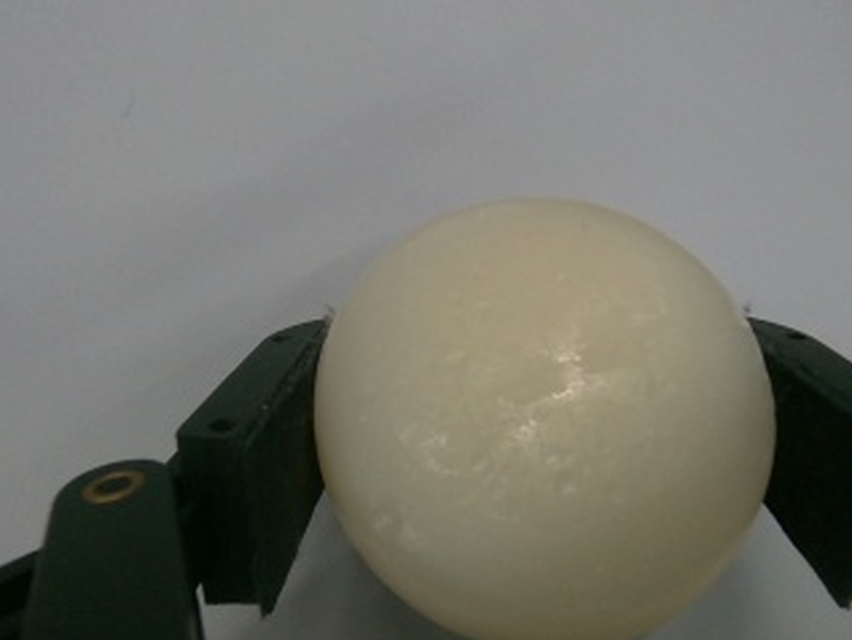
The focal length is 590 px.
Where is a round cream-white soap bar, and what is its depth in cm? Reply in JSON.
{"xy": [546, 410], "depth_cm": 7.0}
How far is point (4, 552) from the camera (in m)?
0.100
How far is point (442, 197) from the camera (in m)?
0.137
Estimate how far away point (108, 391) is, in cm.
11.4
